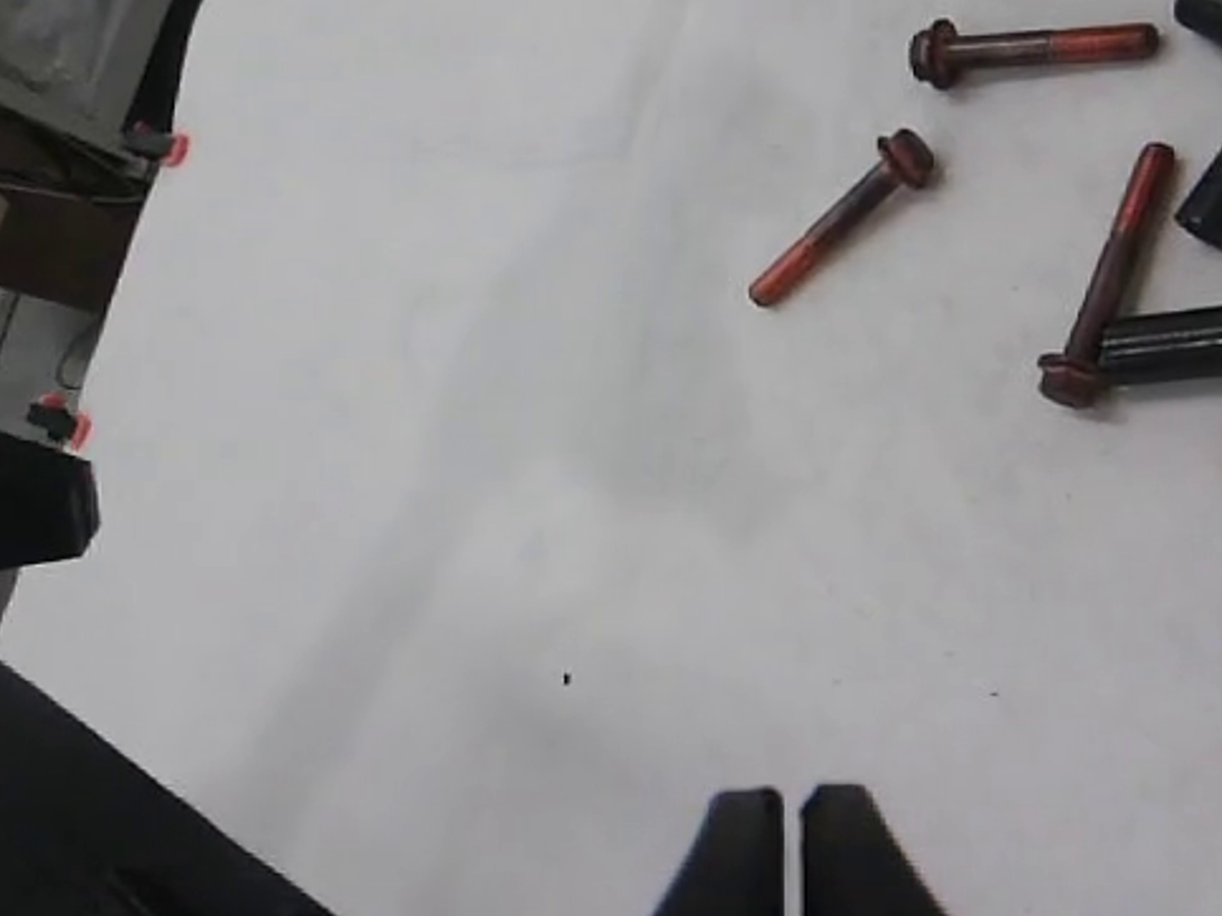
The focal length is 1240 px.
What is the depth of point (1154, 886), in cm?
30.1
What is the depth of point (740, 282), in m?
0.427
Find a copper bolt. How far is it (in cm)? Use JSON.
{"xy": [1071, 378], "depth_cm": 32.6}
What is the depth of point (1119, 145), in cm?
35.0
